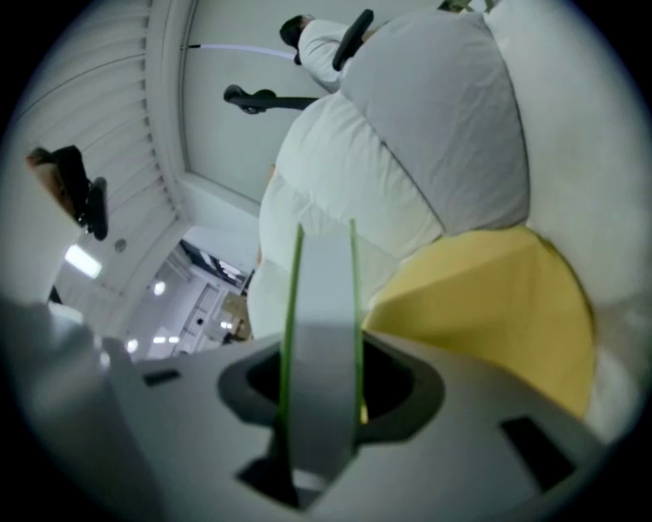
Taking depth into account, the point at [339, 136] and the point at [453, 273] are 25.1 centimeters apart.
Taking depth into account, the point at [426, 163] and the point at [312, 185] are 18.6 centimeters apart.
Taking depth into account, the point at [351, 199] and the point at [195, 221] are 329.8 centimeters apart.
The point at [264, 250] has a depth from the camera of 38.3 centimeters.
